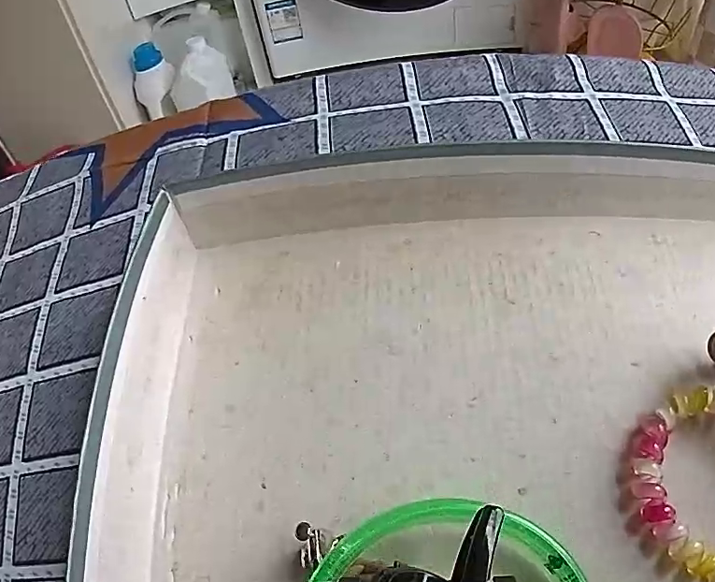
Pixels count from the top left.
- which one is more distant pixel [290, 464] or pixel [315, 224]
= pixel [315, 224]
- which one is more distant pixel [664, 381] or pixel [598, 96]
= pixel [598, 96]
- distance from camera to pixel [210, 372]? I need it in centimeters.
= 18.8
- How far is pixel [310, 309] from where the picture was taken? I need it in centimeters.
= 19.7
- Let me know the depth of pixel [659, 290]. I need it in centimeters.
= 18.1
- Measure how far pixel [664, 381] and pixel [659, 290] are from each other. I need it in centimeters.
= 3.7
